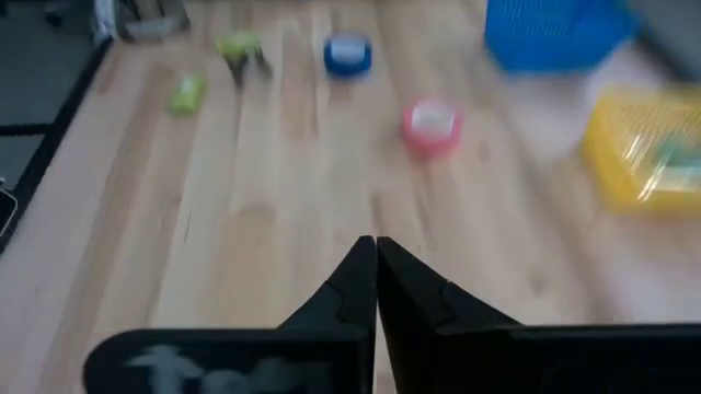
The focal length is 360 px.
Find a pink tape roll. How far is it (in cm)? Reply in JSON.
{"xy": [432, 124], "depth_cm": 36.9}
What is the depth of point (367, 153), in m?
0.37
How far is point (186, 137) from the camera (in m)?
0.38
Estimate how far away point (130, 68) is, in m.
0.45
